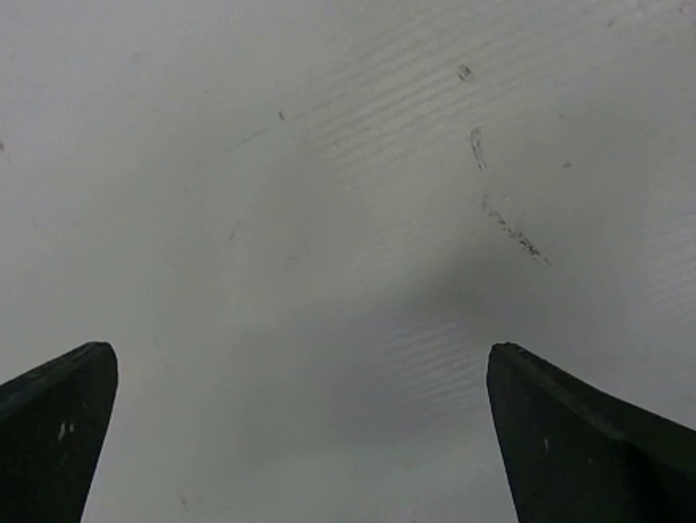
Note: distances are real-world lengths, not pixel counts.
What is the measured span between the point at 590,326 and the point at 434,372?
51 millimetres

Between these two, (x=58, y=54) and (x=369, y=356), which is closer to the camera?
(x=369, y=356)

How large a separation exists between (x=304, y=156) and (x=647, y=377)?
0.12 metres

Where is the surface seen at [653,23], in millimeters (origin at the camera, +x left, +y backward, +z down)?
(-80, -166, -62)

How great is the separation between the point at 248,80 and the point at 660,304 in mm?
145

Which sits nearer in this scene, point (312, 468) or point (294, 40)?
point (294, 40)

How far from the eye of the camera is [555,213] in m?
0.18

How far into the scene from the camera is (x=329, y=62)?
0.20 metres

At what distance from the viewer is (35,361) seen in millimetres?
271

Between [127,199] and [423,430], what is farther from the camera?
[127,199]

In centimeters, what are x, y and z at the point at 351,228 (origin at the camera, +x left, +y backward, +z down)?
(-0.1, -20.6, -1.1)

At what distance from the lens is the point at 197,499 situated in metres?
0.25

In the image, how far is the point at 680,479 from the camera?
0.230ft

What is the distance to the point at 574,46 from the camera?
17.4cm

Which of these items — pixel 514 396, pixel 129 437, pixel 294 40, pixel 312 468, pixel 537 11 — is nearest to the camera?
pixel 514 396

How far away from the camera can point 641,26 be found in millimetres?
167

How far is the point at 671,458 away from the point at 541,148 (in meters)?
0.12

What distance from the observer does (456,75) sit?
186 mm

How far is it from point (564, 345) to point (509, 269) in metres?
0.03

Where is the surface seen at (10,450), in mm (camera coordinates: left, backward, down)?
(55, -96, 31)

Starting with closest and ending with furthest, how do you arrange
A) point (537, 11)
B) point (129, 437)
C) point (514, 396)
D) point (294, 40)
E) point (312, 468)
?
1. point (514, 396)
2. point (537, 11)
3. point (294, 40)
4. point (312, 468)
5. point (129, 437)

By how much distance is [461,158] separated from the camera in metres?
0.19

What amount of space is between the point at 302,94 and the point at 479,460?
5.26 inches
